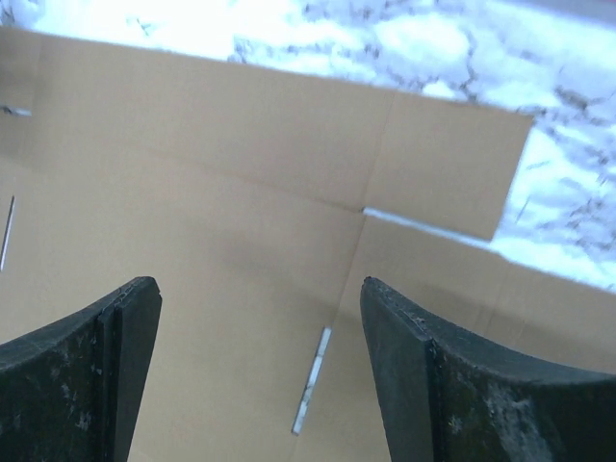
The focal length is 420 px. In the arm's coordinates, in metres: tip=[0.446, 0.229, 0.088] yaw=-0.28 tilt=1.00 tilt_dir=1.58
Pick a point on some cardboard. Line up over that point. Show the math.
Cardboard: pixel (190, 170)
Going straight down, the gripper lands at: (320, 278)
Error right in the image ≈ -0.078 m
Error up in the image ≈ 0.064 m
Image right, in the arm's axes = (cos(yaw), sin(yaw)) = (cos(-0.28), sin(-0.28)) = (0.961, -0.276)
Image up, in the arm's axes = (-sin(yaw), cos(yaw)) = (0.276, 0.961)
Move = error right × image right + error up × image up = -0.078 × (0.961, -0.276) + 0.064 × (0.276, 0.961) = (-0.057, 0.083) m
Target = tip + move = (0.446, 0.229) + (-0.057, 0.083) = (0.389, 0.312) m
Distance to move = √((-0.057)² + 0.083²) = 0.101 m
Lined up to begin with (within 0.02 m)? 0.101 ≥ 0.02, so no
